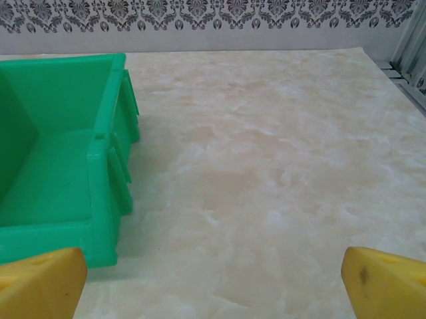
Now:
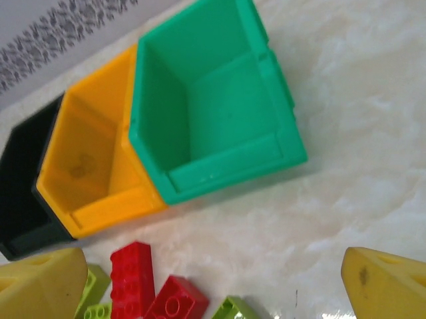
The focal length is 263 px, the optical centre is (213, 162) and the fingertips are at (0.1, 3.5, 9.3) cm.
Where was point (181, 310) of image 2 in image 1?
out of view
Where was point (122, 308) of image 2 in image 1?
out of view
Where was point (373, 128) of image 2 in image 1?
[197, 242]
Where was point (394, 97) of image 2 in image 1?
[224, 217]
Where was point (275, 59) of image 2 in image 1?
[113, 143]
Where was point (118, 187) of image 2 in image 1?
out of view
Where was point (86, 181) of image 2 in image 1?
out of view
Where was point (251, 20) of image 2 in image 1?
[111, 97]
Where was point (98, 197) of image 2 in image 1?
out of view
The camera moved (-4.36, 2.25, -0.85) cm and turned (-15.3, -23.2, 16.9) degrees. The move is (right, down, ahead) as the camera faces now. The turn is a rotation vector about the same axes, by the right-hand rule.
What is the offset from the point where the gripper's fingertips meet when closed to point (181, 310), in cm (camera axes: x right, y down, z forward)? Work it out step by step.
Same point in image 1: out of view, so can't triangulate
Depth ≈ 18.7 cm
Right of the camera = (x - centre x) * depth / focal length = (181 - 213) * 18.7 / 263 = -2.3 cm
Down from the camera = (y - centre y) * depth / focal length = (310 - 162) * 18.7 / 263 = 10.5 cm
Offset = (right, down, depth) - fingertips = (-2.3, 10.5, 18.7) - (0.1, 3.5, 9.3) = (-2.4, 7.0, 9.4) cm
Between the fingers? no
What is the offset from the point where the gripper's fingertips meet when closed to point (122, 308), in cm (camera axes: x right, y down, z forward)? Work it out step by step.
Same point in image 1: out of view, so can't triangulate
Depth ≈ 21.4 cm
Right of the camera ≈ -7.5 cm
Down from the camera ≈ 12.1 cm
Offset = (right, down, depth) - fingertips = (-7.5, 12.1, 21.4) - (0.1, 3.5, 9.3) = (-7.6, 8.6, 12.1) cm
Between the fingers? no
